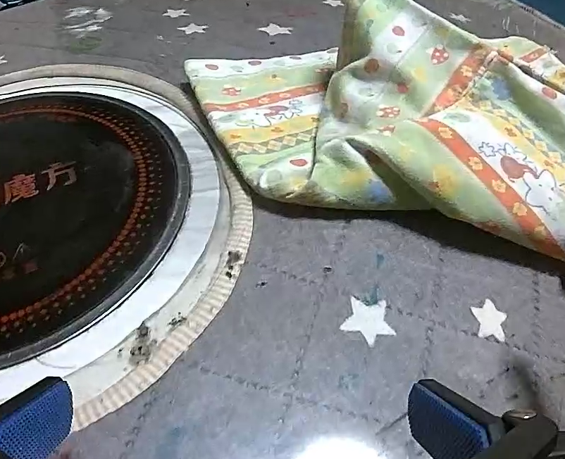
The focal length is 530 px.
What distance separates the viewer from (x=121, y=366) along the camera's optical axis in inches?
7.57

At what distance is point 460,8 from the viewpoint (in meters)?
0.528

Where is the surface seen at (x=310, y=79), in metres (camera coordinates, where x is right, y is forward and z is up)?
(0.020, 0.352, 0.103)

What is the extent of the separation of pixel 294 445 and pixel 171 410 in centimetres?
4.8

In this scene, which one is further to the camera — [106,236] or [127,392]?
[106,236]

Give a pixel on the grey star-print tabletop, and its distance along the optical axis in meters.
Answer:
(310, 324), 0.217 meters

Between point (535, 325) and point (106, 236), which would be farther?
point (106, 236)

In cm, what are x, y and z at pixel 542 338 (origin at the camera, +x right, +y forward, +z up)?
(12.2, 21.9, -4.9)

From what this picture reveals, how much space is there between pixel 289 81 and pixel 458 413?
280 mm

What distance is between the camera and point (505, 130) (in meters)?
0.256

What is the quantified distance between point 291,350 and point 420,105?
0.146 m

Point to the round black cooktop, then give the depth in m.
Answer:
[7,232], 0.246 m

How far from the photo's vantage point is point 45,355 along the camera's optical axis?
0.196m

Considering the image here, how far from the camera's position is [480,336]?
21.8 centimetres

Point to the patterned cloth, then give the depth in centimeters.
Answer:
(437, 127), 25.5 centimeters

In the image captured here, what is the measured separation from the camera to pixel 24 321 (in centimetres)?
20.8

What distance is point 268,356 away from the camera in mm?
205

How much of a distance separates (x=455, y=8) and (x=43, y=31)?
42.8cm

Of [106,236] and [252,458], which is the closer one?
[252,458]

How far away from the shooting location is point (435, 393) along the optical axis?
0.123 metres
